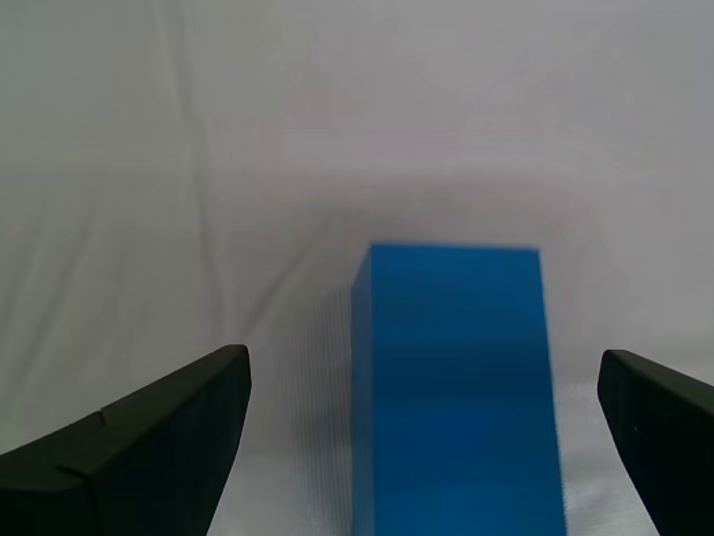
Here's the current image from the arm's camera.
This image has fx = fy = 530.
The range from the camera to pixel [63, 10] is 18 centimeters.
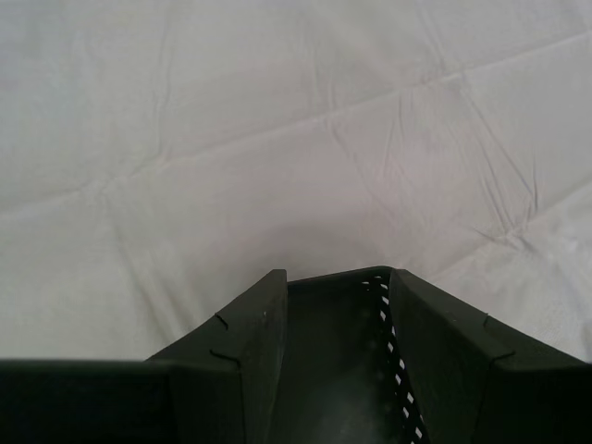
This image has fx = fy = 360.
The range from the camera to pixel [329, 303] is 27 centimeters.
